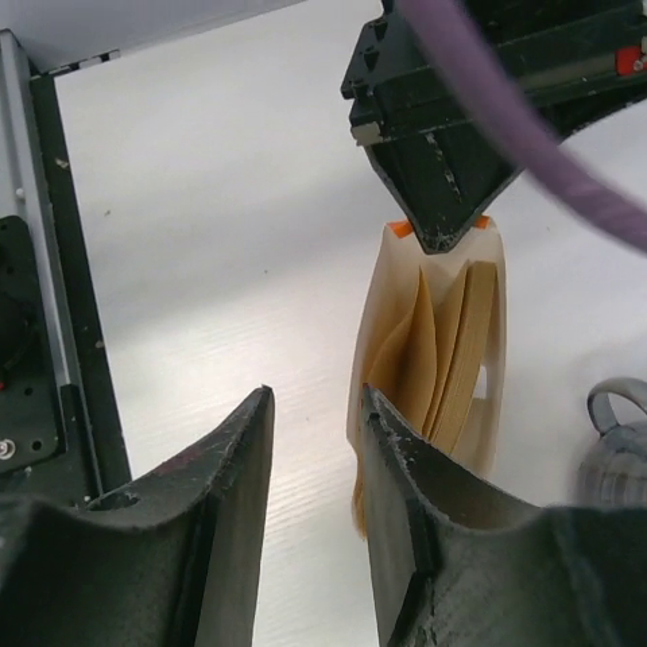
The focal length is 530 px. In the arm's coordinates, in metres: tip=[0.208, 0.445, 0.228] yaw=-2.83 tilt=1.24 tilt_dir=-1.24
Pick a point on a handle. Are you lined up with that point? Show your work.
Handle: pixel (646, 396)
Going straight down, the gripper lands at: (334, 473)
Error right in the image: about 0.165 m
Error up in the image: about 0.030 m
Image right, in the arm's axes = (cos(yaw), sin(yaw)) = (cos(-2.83), sin(-2.83)) = (-0.952, -0.307)
Image up, in the arm's axes = (-sin(yaw), cos(yaw)) = (0.307, -0.952)
Move = error right * image right + error up * image up = 0.165 * (-0.952, -0.307) + 0.030 * (0.307, -0.952) = (-0.148, -0.079) m
Target = tip + move = (0.208, 0.445) + (-0.148, -0.079) = (0.060, 0.366) m
Length of the move = sqrt((-0.148)^2 + (-0.079)^2) = 0.168 m
Lined up (within 0.02 m)? 0.168 >= 0.02, so no
